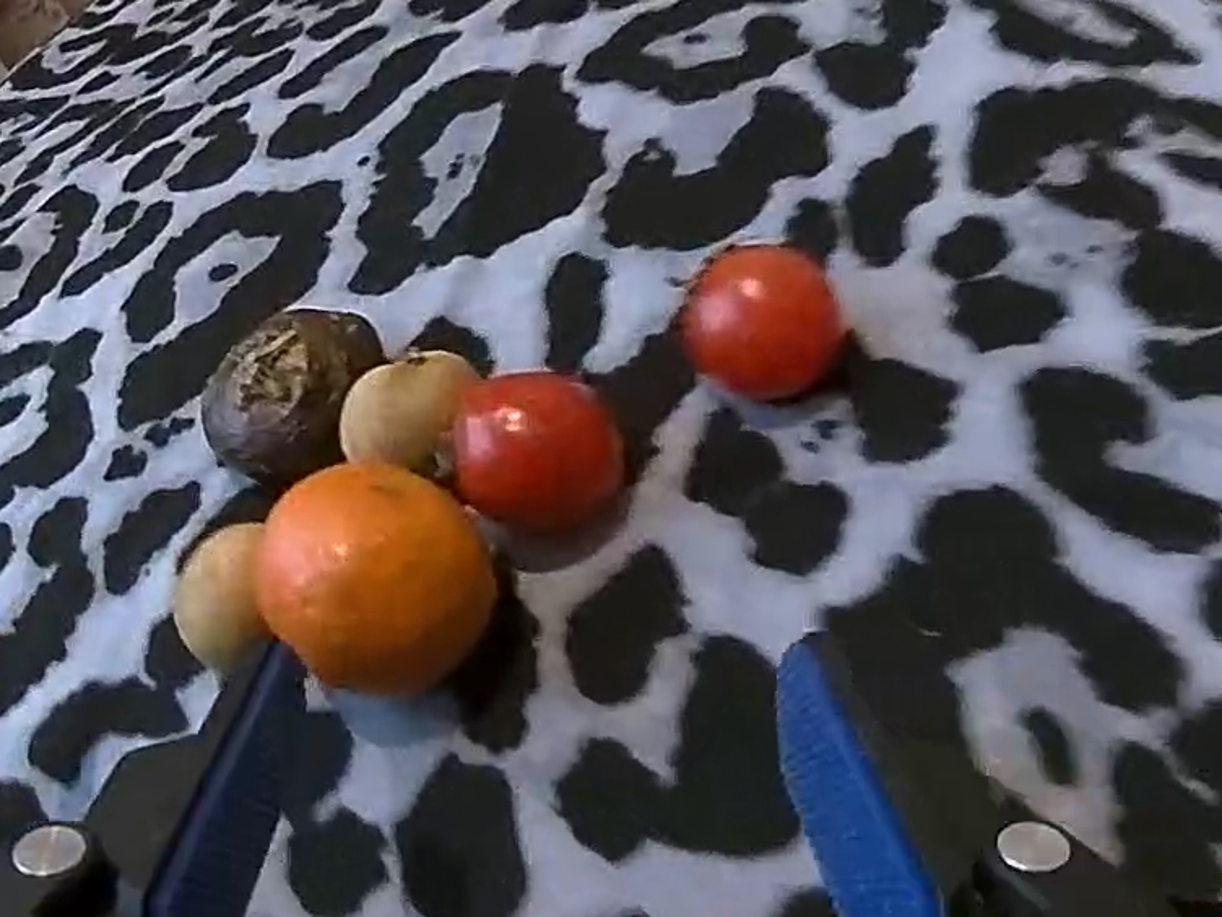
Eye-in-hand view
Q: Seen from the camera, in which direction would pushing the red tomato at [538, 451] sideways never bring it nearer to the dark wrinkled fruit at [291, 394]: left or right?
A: Right.
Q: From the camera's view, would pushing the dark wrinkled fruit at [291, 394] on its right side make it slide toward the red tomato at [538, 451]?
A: No.
